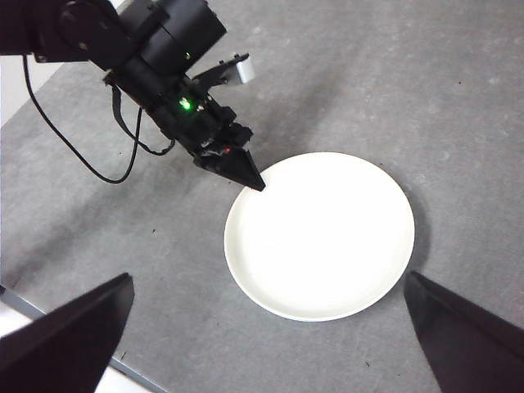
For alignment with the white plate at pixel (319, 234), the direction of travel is right.
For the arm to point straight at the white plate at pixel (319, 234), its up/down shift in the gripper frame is 0.128 m down.
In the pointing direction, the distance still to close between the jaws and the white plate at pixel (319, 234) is 0.284 m.
